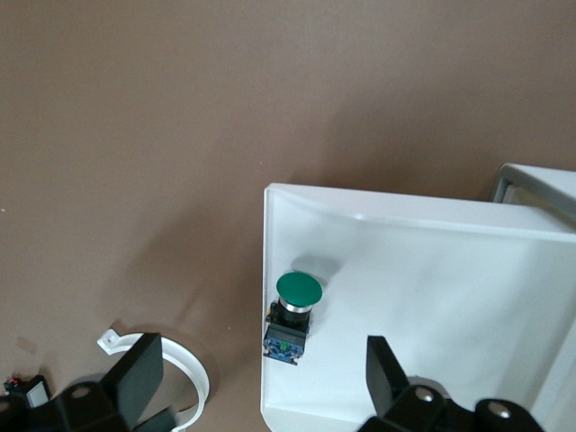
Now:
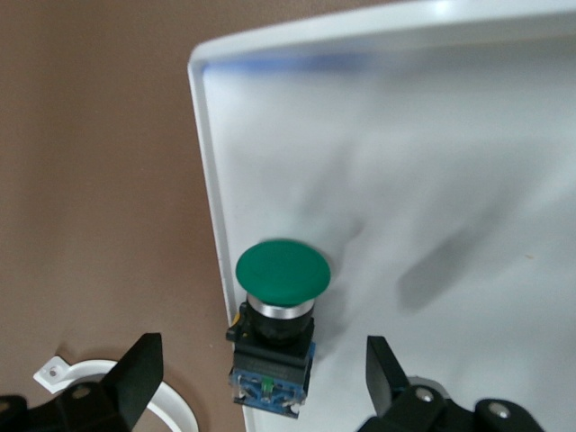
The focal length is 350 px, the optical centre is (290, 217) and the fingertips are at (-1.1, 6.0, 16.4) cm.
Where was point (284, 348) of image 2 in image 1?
[296, 327]
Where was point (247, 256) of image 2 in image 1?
[282, 279]
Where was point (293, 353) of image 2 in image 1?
[300, 330]
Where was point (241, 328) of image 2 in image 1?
[272, 315]
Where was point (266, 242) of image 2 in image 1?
[292, 273]
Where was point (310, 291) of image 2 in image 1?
[312, 300]
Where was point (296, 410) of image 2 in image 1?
[296, 361]
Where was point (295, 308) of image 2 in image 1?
[303, 307]
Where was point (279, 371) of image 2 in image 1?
[291, 339]
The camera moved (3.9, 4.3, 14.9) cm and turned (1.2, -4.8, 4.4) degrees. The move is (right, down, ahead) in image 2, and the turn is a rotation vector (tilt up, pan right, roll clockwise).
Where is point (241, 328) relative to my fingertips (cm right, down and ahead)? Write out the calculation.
In image 1: (272, 315)
Lens distortion: small
Without the rotation = (272, 315) rotated by (-1.2, 4.8, -4.4) degrees = (309, 323)
Disparity in x = 309 - 241 = 68 px
Pixels from centre = 309 - 290 = 19 px
Depth = (focal length · move right - pixels from centre · move ahead) / disparity = (350 · 3.9 - 19 · 14.9) / 68 = (1365 - 283.1) / 68 = 1081.9 / 68 = 15.9 cm
Right of the camera = (x - centre x) · depth / focal length = (241 - 290) · 15.9 / 350 = -2.2 cm
Down from the camera = (y - centre y) · depth / focal length = (328 - 217) · 15.9 / 350 = 5.0 cm
Offset = (right, down, depth) - fingertips = (-2.2, 5.0, 15.9) - (-1.1, 6.0, 16.4) = (-1.1, -1.0, -0.5) cm
If I closed now, would that point be between the fingertips? yes
